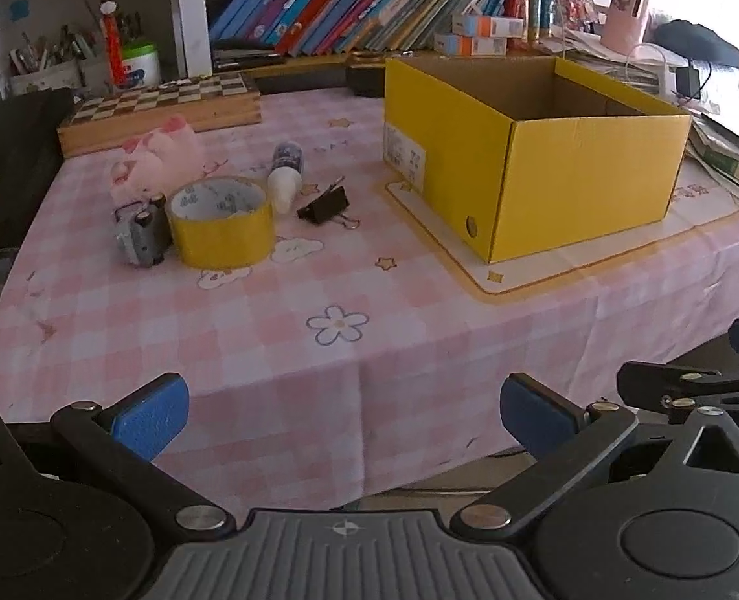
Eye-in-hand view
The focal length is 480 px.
* **point [252, 150] depth (from camera):** 21 in.
* **distance from point [111, 455] to point [261, 3]:** 33 in.
* **farther from viewpoint point [111, 455] vs point [88, 397]:** Point [88, 397].
